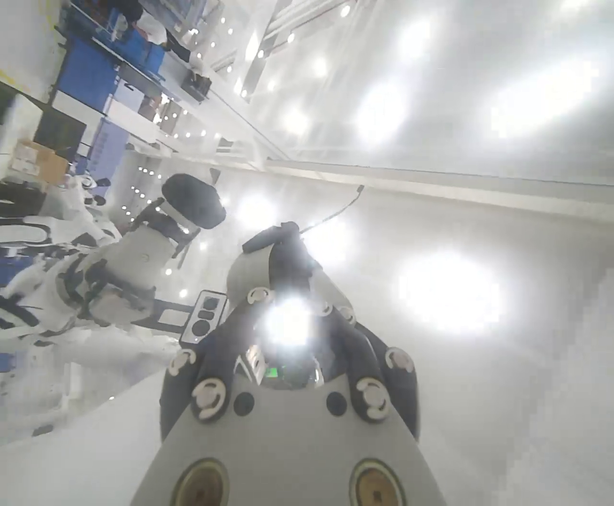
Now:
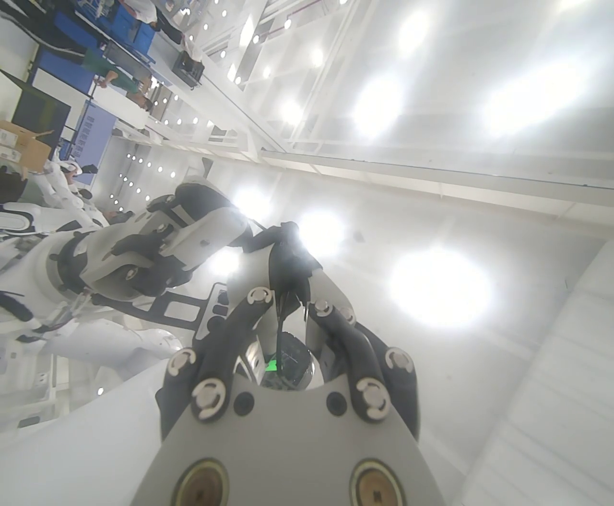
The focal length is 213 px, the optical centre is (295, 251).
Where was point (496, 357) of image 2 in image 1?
[513, 365]
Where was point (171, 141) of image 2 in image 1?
[180, 153]
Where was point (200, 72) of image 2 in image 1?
[207, 87]
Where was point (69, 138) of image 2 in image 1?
[84, 153]
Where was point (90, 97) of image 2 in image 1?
[105, 114]
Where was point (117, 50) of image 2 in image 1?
[130, 70]
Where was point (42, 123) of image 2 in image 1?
[60, 141]
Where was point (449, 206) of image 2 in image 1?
[457, 209]
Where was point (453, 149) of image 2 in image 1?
[458, 152]
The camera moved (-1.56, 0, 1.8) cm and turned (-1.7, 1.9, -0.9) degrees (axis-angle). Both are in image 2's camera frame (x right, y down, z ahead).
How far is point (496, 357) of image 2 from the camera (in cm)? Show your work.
In image 1: (513, 365)
Lens distortion: small
Without the rotation = (513, 365) rotated by (1.7, -1.9, 0.9) degrees = (494, 357)
Disparity in x = 494 - 496 = -2 px, too small to triangulate
Depth by eye ≈ 373.0 cm
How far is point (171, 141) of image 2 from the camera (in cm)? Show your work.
In image 1: (180, 153)
Lens distortion: small
Without the rotation = (180, 153) rotated by (1.7, -1.9, 0.9) degrees = (171, 141)
Disparity in x = 171 - 171 = 0 px, too small to triangulate
Depth by eye ≈ 569.9 cm
